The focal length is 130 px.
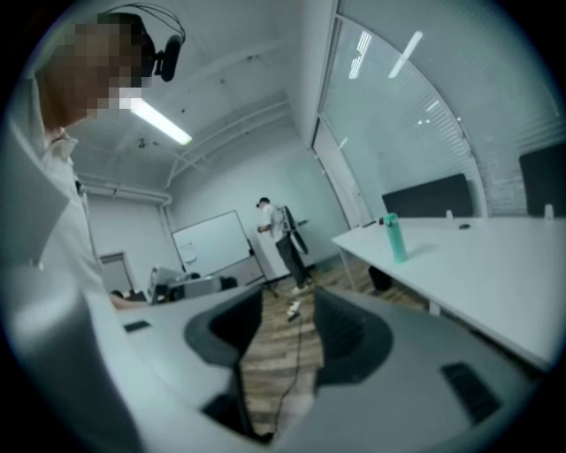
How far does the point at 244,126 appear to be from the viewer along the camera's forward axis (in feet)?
8.388

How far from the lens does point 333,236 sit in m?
2.535

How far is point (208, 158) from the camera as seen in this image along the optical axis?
2.914 metres

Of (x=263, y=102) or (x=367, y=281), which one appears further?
(x=263, y=102)

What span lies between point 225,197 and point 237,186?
0.386 m

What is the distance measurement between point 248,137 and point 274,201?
1.756 m

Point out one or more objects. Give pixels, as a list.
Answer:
- ceiling strip light (156, 121)

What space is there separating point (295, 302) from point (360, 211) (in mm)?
2189

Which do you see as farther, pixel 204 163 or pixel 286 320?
pixel 204 163

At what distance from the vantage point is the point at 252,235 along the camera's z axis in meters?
2.864

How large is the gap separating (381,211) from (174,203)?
457.0cm

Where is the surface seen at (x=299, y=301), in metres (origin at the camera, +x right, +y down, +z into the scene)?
(0.213, 1.144, 1.773)

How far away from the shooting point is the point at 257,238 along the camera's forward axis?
112.23 inches

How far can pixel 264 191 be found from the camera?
2.823 meters

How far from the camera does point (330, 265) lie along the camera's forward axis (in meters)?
2.421

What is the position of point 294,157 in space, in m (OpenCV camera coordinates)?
(0.209, -1.348, 2.578)

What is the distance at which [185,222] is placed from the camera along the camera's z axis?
10.038 feet

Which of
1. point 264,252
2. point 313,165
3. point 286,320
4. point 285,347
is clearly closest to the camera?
point 285,347
